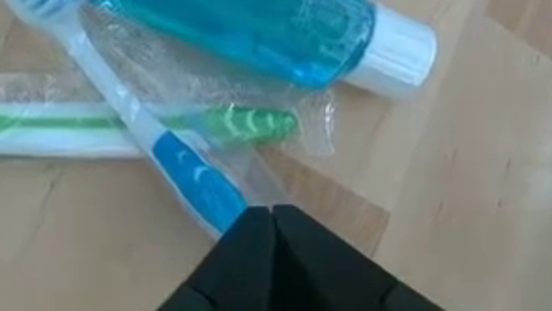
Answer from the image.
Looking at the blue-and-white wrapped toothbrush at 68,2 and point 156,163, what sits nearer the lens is the blue-and-white wrapped toothbrush at 68,2.
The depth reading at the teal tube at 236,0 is 14.4 cm.
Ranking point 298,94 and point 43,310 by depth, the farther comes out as point 298,94.
